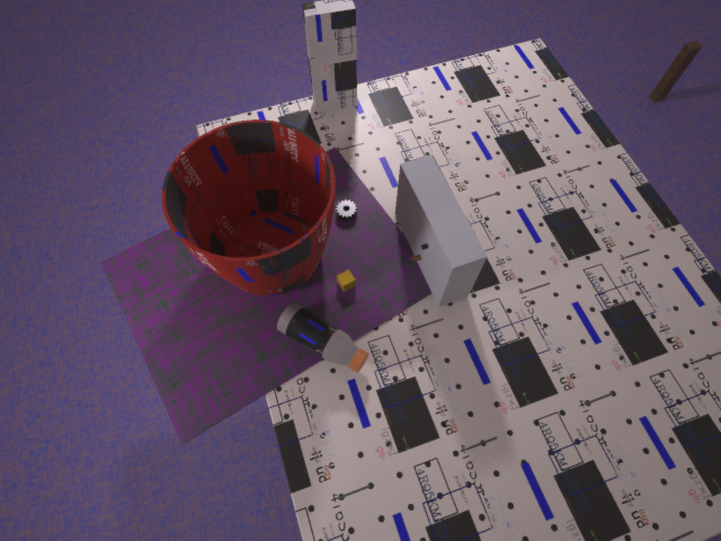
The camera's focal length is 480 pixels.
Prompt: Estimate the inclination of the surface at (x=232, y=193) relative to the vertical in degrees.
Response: About 13°

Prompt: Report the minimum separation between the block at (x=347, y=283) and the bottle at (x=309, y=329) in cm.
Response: About 6 centimetres

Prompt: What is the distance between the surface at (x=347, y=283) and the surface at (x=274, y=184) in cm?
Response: About 19 centimetres

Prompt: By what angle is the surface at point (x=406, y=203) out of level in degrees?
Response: About 90°

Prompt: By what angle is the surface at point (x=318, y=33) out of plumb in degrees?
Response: About 0°

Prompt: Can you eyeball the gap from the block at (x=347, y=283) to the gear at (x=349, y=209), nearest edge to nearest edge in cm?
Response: About 9 centimetres

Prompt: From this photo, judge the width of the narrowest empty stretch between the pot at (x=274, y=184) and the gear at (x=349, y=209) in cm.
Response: About 4 centimetres

